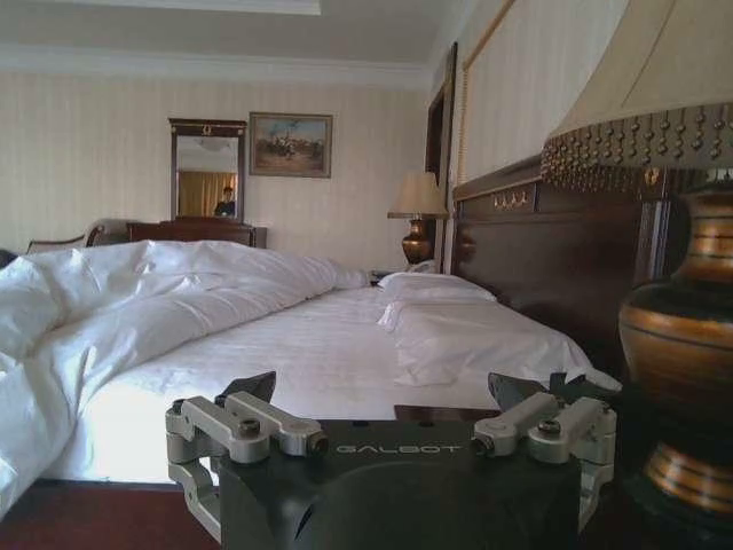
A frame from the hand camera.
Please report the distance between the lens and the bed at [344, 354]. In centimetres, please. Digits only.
120
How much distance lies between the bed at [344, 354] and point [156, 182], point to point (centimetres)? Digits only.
383
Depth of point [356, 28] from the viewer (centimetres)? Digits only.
345
